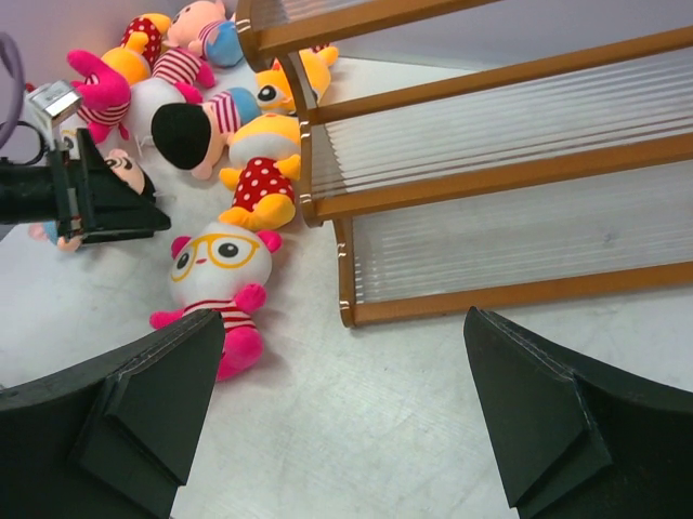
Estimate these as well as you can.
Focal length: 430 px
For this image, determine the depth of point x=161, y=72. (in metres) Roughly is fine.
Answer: 0.73 m, roughly.
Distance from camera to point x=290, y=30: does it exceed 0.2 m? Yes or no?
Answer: Yes.
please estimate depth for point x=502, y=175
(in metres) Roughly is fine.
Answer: Estimated at 0.34 m.
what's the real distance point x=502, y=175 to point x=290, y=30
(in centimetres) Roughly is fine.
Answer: Approximately 19 cm.
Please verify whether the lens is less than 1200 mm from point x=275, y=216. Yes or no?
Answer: Yes.
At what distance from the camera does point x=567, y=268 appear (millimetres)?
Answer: Roughly 450 mm.
